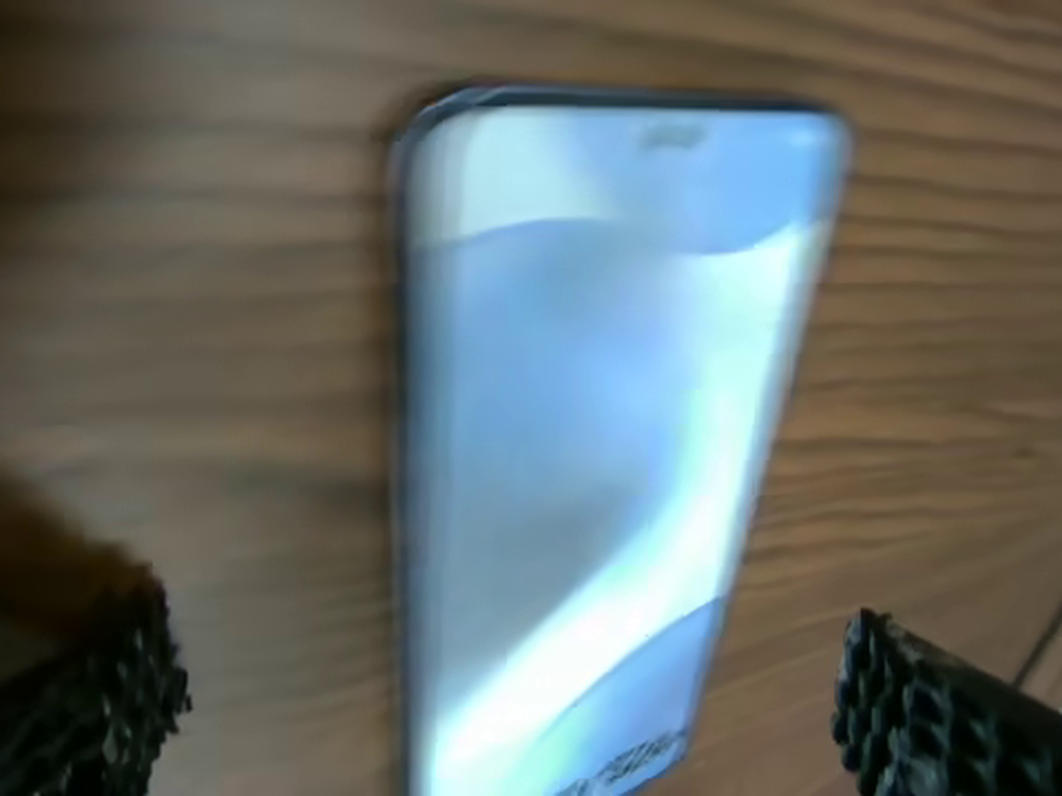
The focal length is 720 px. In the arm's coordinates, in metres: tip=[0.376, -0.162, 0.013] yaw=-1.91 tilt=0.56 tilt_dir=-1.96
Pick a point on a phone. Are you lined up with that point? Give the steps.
Phone: pixel (611, 213)
Where the gripper would land: (432, 566)
Error right in the image ~ 0.029 m
Error up in the image ~ 0.050 m
Image right, in the arm's axes = (cos(yaw), sin(yaw)) = (cos(-1.91), sin(-1.91)) = (-0.333, -0.943)
Image up, in the arm's axes = (-sin(yaw), cos(yaw)) = (0.943, -0.333)
Move = error right * image right + error up * image up = 0.029 * (-0.333, -0.943) + 0.050 * (0.943, -0.333) = (0.037, -0.044) m
Target = tip + move = (0.376, -0.162) + (0.037, -0.044) = (0.413, -0.206) m
Length of the move = sqrt(0.037**2 + (-0.044)**2) = 0.057 m
Lined up (within 0.02 m)? 0.057 >= 0.02, so no
